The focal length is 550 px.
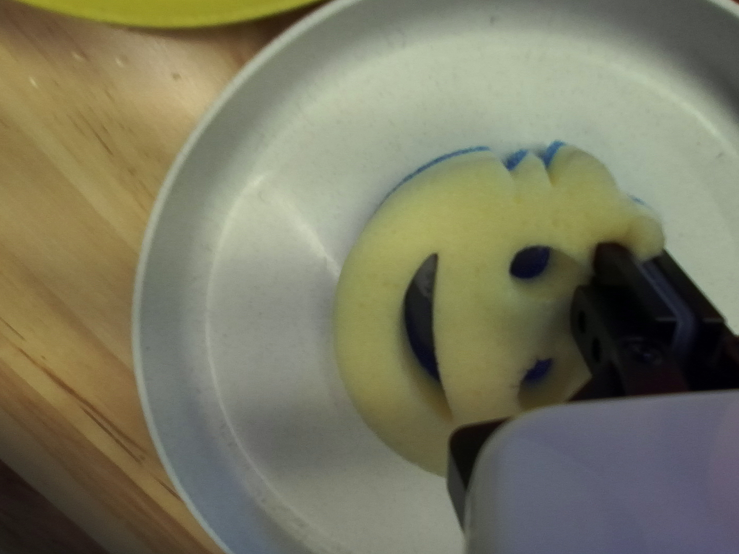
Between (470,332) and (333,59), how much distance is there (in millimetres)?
92

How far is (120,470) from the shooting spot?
0.229 metres

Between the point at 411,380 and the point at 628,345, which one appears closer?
the point at 628,345

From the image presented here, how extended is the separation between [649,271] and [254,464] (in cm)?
16.4

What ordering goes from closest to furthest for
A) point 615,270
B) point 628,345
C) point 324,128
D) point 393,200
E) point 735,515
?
point 735,515 < point 628,345 < point 615,270 < point 393,200 < point 324,128

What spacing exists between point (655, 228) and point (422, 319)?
2.94 inches

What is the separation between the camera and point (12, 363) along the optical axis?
0.216 meters

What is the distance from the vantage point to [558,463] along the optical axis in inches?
2.68

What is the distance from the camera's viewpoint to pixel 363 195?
7.31 inches

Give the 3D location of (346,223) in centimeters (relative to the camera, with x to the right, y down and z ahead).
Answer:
(-0.8, -1.8, 18.9)

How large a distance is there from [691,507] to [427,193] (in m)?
0.107

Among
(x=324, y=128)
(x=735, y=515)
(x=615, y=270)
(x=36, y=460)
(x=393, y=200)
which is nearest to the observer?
(x=735, y=515)

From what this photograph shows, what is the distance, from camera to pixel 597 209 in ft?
0.471

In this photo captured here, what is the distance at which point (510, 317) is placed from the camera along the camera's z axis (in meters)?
0.157

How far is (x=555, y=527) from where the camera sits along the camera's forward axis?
62 mm

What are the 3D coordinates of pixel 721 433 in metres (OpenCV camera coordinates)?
(0.047, 0.021, 0.069)

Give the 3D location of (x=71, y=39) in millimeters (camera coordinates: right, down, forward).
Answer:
(-93, -74, 180)

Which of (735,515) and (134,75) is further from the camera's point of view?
(134,75)

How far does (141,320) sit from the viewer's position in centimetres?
18.0

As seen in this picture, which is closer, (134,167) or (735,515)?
(735,515)

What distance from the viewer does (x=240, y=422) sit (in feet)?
0.701

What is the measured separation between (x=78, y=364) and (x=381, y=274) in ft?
0.427

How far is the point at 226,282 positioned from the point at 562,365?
11.7 cm
